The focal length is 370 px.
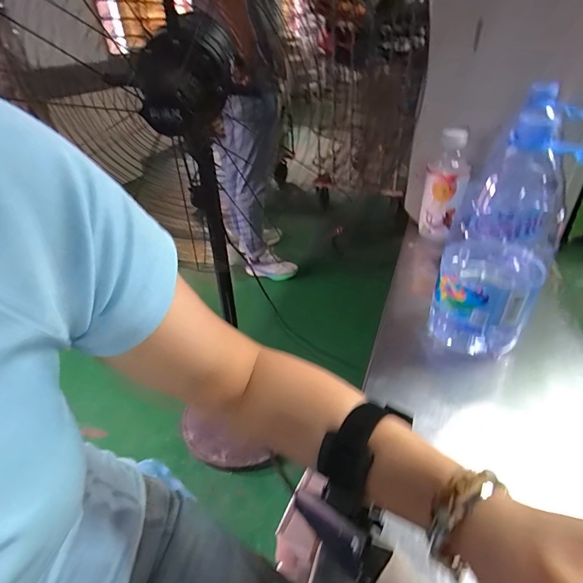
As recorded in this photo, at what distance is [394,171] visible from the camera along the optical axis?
7.395ft

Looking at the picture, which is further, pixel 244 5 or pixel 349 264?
pixel 349 264

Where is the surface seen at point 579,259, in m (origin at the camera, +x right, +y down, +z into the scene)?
(0.487, -0.054, 0.629)

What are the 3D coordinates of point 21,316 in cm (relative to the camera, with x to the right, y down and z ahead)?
(-11.3, 1.0, 15.5)

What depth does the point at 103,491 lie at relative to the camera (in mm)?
367

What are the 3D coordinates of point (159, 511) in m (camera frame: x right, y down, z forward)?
(-0.143, 0.238, 0.402)

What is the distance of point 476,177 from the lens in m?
0.404

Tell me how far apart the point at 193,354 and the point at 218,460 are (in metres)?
0.969

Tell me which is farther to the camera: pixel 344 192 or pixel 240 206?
pixel 344 192

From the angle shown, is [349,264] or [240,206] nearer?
[240,206]

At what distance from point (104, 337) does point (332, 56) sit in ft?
7.588

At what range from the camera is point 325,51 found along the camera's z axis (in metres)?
2.170

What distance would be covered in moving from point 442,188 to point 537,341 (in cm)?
27.5

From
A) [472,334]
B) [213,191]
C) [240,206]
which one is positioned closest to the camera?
[472,334]

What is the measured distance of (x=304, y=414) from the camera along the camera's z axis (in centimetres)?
26.5

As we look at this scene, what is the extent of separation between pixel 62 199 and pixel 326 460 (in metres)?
0.223

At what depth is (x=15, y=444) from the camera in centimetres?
16.1

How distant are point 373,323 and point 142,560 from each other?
153.8 centimetres

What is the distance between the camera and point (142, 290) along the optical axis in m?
0.202

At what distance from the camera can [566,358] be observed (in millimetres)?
438

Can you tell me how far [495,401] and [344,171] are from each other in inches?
83.42

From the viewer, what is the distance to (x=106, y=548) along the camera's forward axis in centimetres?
32.3

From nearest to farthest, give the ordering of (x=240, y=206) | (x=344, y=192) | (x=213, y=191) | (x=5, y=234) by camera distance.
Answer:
(x=5, y=234) → (x=213, y=191) → (x=240, y=206) → (x=344, y=192)
